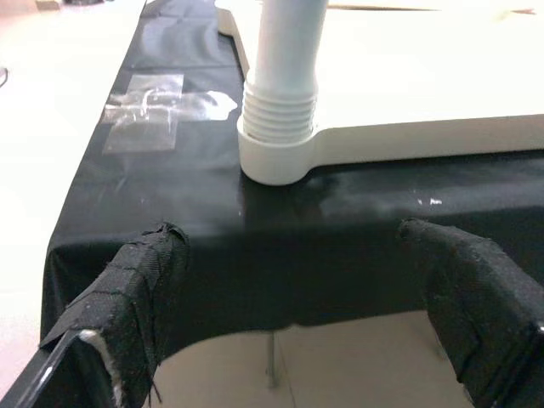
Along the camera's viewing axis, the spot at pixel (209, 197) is 0.23 m out.
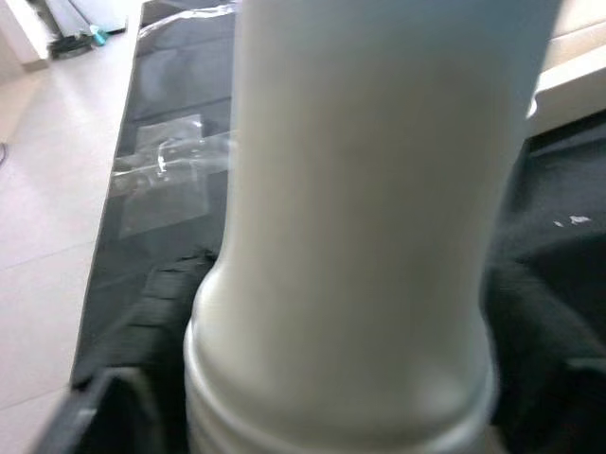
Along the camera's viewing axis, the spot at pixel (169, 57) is 0.39 m out.
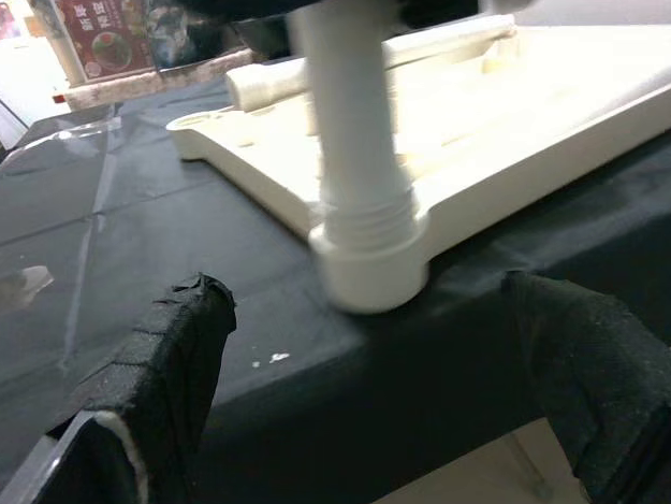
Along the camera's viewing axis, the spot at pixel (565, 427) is 0.08 m out.
